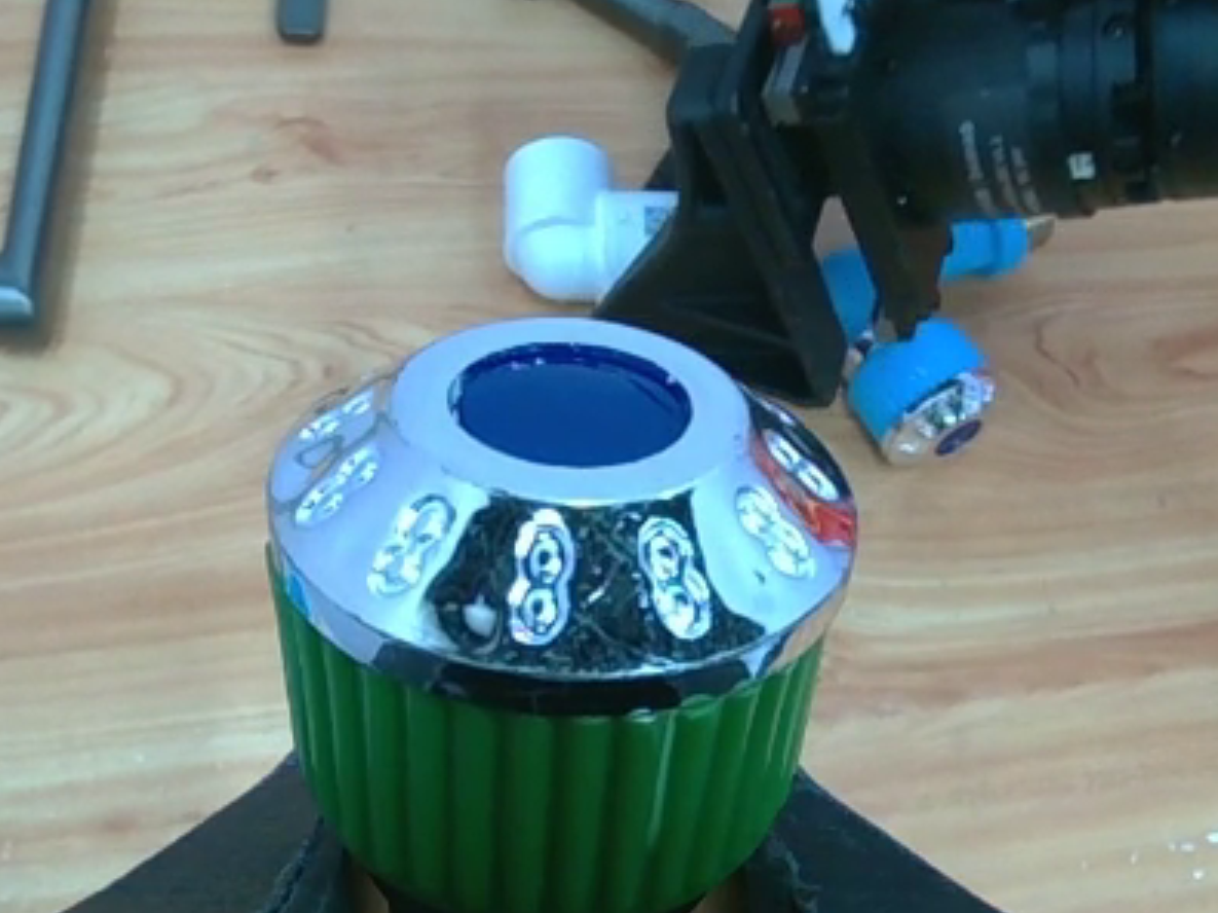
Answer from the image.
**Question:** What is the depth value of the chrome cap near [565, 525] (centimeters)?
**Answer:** The chrome cap near [565, 525] sits about 7.8 cm away.

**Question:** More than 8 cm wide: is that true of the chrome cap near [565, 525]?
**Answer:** Nope

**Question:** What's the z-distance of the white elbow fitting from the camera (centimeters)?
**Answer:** It's 38.3 cm away.

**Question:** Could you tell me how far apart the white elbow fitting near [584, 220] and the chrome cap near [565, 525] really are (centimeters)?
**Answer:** It comes to 31.8 cm.

